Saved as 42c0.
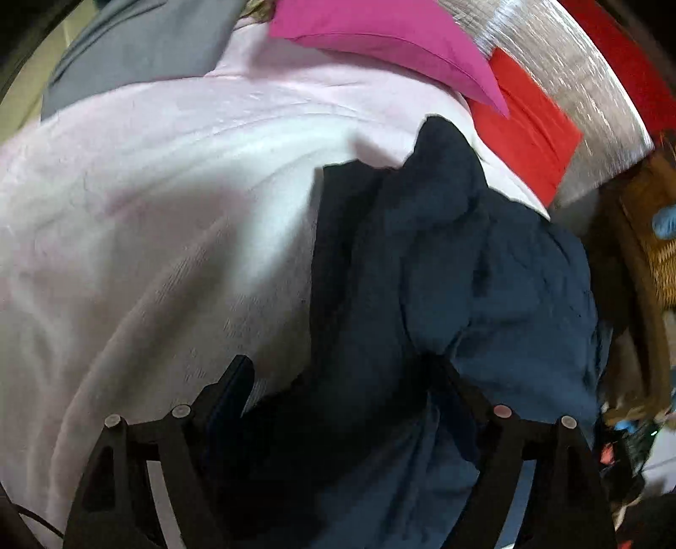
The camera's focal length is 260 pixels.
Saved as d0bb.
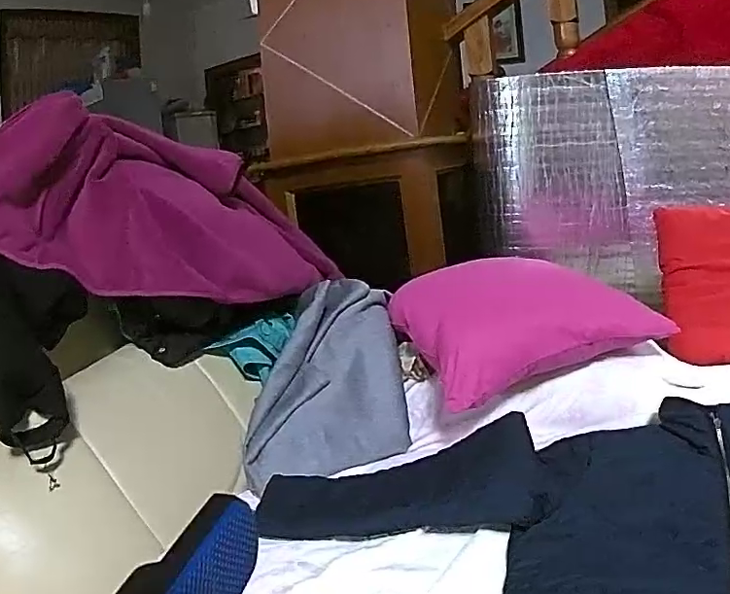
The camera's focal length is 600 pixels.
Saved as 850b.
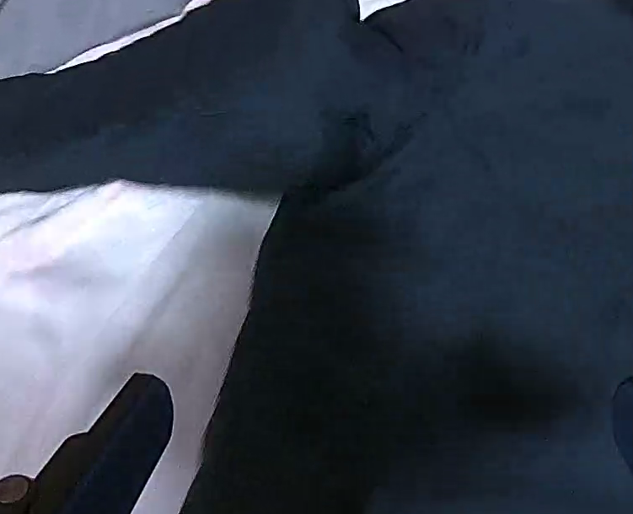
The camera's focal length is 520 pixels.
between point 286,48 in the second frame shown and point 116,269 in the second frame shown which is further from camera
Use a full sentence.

Of the pair point 286,48 in the second frame shown and point 116,269 in the second frame shown, the one farther out is point 286,48 in the second frame shown.

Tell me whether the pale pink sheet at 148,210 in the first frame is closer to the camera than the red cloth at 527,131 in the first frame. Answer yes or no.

yes

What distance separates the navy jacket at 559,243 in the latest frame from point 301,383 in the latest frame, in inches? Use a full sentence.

The vector from the navy jacket at 559,243 in the latest frame to point 301,383 in the latest frame has a length of 4.9 inches.

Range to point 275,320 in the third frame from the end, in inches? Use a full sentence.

The distance from the camera to point 275,320 in the third frame from the end is 5.0 inches.

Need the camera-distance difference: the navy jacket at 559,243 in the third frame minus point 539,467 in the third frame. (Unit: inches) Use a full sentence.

Taking point 539,467 in the third frame as the reference, the navy jacket at 559,243 in the third frame is farther away by 2.0 inches.

